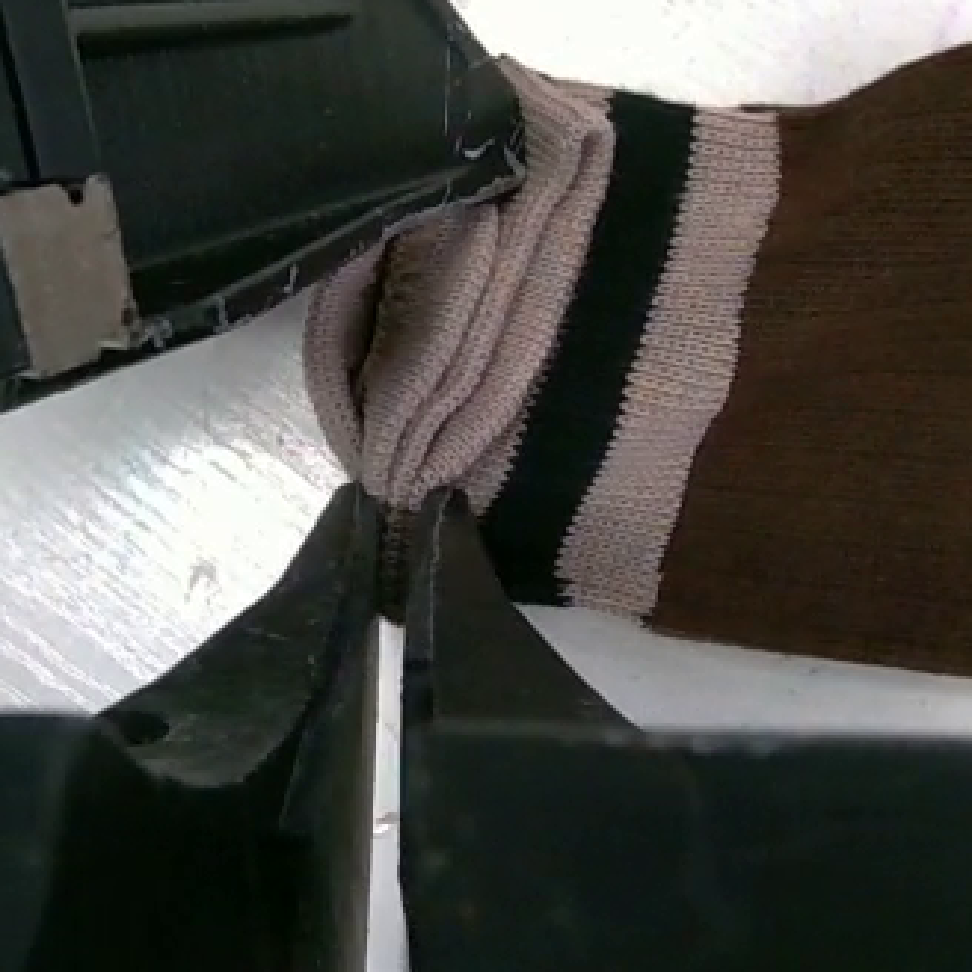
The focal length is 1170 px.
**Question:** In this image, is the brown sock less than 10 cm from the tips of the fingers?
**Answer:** Yes.

